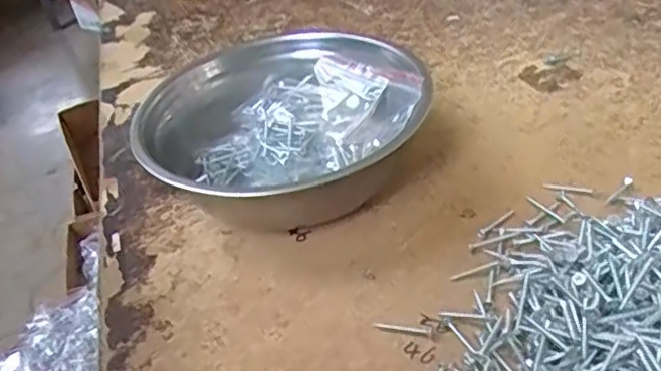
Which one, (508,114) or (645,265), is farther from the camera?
(508,114)

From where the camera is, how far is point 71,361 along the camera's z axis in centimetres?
120.4

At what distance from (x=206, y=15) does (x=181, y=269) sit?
425mm

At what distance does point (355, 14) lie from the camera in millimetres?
703

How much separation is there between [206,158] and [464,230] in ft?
0.642

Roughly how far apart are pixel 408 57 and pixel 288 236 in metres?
0.154

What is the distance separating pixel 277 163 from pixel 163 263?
4.08 inches

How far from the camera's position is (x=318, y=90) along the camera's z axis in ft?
1.631

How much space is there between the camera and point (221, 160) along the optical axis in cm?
47.5

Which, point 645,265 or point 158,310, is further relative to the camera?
point 158,310

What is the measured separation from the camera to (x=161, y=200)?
475 millimetres

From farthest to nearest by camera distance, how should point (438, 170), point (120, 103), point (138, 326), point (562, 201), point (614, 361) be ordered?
point (120, 103) → point (438, 170) → point (562, 201) → point (138, 326) → point (614, 361)

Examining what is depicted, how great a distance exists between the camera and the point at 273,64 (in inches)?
21.12

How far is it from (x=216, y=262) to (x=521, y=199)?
8.18 inches

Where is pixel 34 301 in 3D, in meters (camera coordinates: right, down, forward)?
(-0.715, 0.281, 1.549)

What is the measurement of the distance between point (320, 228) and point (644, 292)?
0.655ft

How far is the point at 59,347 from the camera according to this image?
1.231 m

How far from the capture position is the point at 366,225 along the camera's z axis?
0.429m

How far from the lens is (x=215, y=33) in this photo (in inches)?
28.78

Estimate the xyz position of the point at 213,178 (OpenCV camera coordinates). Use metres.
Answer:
(-0.087, -0.005, 0.476)

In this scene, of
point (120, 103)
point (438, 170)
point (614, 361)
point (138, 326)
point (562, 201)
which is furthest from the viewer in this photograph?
point (120, 103)

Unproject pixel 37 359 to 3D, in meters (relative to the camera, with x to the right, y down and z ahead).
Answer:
(-0.559, 0.333, 1.222)
